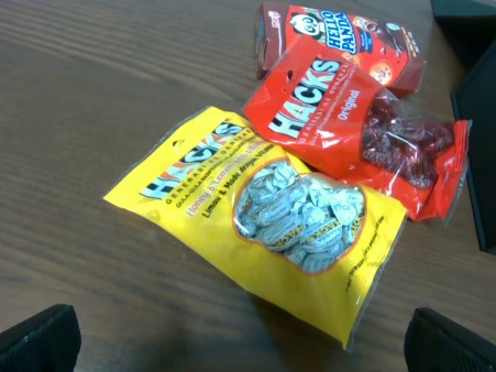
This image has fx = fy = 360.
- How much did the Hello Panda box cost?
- The photo doesn't show what the Hello Panda box cost, so I can't tell.
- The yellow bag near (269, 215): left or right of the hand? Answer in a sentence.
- Relative to my fingers, the yellow bag near (269, 215) is on my right.
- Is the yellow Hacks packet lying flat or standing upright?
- The yellow Hacks packet is lying flat.
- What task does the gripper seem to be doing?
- It seems to be positioned over some packaged sweets and snacks, perhaps to pick one up, though it isn't holding anything yet.
